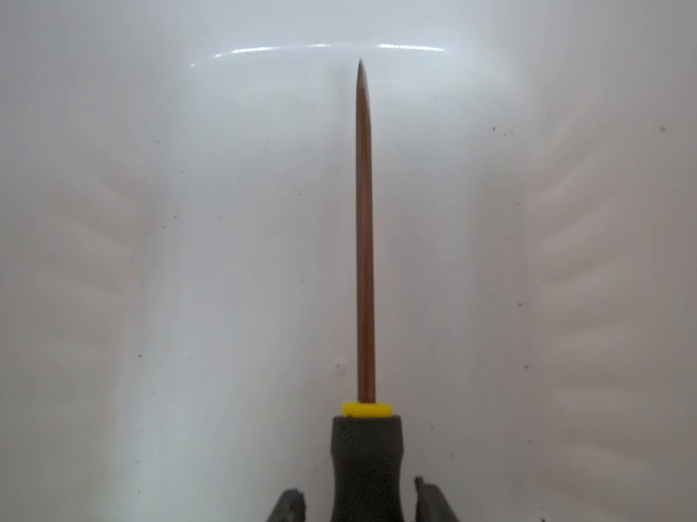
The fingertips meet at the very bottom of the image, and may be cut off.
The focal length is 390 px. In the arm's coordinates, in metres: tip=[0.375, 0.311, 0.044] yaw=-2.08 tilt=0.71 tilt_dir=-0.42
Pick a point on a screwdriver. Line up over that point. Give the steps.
Screwdriver: at (366, 227)
Spot straight below the gripper: (353, 521)
Error right in the picture ≈ 0.003 m
Error up in the picture ≈ 0.076 m
Picture right, in the arm's axes = (cos(yaw), sin(yaw)) = (cos(-2.08), sin(-2.08)) = (-0.487, -0.873)
Picture up, in the arm's axes = (-sin(yaw), cos(yaw)) = (0.873, -0.487)
Move = error right * picture right + error up * picture up = 0.003 * (-0.487, -0.873) + 0.076 * (0.873, -0.487) = (0.065, -0.040) m
Target = tip + move = (0.375, 0.311) + (0.065, -0.040) = (0.440, 0.271) m
Distance to move = sqrt(0.065^2 + (-0.040)^2) = 0.076 m
Lined up already (within 0.02 m)? 0.076 >= 0.02, so no
